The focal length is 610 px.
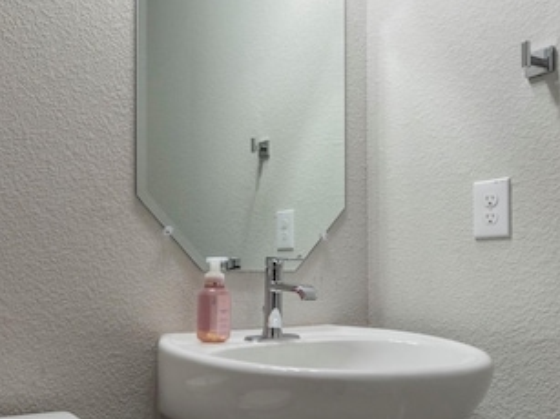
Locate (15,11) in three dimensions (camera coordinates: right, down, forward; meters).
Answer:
(-0.48, -0.35, 1.09)

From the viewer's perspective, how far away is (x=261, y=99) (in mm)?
1387

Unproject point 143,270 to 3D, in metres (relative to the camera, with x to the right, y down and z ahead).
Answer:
(-0.27, 0.12, 1.17)

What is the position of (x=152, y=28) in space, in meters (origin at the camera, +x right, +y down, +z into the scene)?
(-0.26, -0.36, 1.24)

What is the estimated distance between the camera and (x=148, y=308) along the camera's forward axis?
1.17m

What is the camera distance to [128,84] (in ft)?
3.94

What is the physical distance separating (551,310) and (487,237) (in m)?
0.18

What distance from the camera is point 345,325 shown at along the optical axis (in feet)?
4.69

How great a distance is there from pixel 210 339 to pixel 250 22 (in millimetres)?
710

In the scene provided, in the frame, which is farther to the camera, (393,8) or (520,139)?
(393,8)

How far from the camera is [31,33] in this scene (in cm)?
110

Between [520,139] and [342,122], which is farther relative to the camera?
[342,122]

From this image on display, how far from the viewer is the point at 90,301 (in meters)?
1.10

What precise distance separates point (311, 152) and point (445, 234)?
36cm

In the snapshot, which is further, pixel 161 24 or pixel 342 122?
pixel 342 122

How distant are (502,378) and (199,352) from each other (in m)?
0.60

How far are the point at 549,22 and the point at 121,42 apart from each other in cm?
80

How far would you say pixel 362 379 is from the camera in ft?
2.80

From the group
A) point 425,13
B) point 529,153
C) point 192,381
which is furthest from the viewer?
point 425,13

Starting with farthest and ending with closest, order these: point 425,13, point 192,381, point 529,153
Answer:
point 425,13 > point 529,153 > point 192,381

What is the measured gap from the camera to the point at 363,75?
1.56 metres

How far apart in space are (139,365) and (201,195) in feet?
1.22

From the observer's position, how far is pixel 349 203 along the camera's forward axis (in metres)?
1.49
